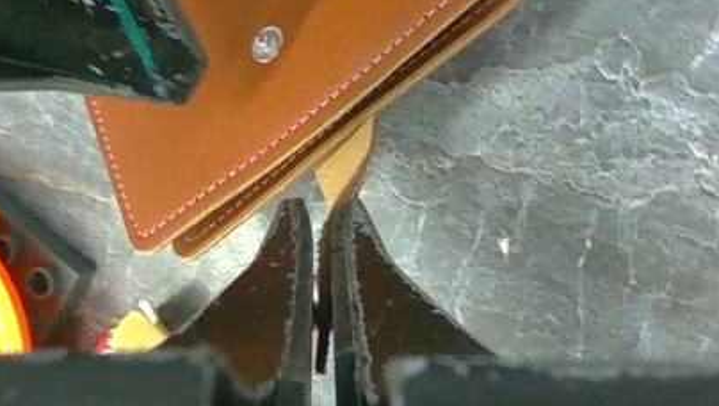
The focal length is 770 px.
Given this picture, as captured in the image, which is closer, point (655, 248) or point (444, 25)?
point (444, 25)

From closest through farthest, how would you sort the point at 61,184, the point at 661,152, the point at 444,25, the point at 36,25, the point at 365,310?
the point at 365,310
the point at 36,25
the point at 444,25
the point at 661,152
the point at 61,184

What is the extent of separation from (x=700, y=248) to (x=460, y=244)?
57 mm

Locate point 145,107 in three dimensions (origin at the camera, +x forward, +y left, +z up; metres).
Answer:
(0.184, 0.052, 0.023)

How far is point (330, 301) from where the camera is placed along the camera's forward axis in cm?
9.7

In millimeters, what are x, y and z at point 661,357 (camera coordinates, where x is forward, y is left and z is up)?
(191, -72, -37)

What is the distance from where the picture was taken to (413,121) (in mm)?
200

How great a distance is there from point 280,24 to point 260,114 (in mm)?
21

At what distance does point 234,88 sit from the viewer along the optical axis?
17.4cm

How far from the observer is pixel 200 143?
17.5 centimetres

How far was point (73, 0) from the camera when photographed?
128 millimetres

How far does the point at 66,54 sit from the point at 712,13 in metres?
0.144

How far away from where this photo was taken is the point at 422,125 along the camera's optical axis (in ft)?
0.656

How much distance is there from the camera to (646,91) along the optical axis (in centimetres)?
18.5

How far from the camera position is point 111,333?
22.8cm

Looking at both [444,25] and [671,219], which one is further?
[671,219]

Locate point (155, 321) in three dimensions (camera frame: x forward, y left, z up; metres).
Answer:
(0.209, 0.055, -0.032)

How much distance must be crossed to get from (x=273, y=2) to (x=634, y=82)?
0.089 m

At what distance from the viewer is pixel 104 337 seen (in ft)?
0.756

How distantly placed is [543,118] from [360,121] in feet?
0.169

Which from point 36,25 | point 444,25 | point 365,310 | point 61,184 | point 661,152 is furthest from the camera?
point 61,184

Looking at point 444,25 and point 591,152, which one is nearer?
point 444,25

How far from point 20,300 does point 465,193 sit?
13.1 cm
